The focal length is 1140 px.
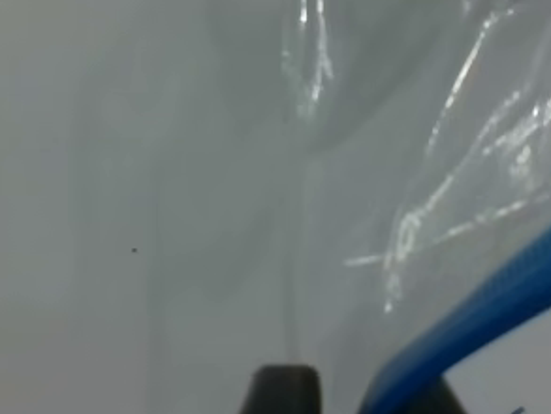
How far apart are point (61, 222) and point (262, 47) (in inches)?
2.37

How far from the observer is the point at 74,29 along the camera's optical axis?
25.3 centimetres

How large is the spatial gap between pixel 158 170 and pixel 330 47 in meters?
0.05

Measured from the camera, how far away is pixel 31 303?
255 mm

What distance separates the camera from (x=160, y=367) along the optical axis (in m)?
0.24

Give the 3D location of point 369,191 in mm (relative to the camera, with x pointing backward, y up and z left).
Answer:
(-228, 3, -19)

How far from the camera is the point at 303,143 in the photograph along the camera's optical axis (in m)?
0.23

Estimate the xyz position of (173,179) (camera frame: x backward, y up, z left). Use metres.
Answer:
(-0.242, 0.006, 0.021)

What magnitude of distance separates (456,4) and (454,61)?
11 millimetres

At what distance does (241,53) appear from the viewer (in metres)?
0.24

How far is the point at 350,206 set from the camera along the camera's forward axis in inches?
9.04

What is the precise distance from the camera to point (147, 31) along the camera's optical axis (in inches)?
9.66

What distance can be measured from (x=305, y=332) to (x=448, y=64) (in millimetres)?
60

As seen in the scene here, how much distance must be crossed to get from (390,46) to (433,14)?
0.01 metres

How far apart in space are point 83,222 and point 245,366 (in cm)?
4.9

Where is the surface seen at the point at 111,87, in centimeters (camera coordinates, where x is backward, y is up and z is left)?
(-24.9, 2.6, 3.6)

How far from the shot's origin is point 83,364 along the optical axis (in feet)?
0.82

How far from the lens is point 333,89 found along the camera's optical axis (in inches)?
8.98
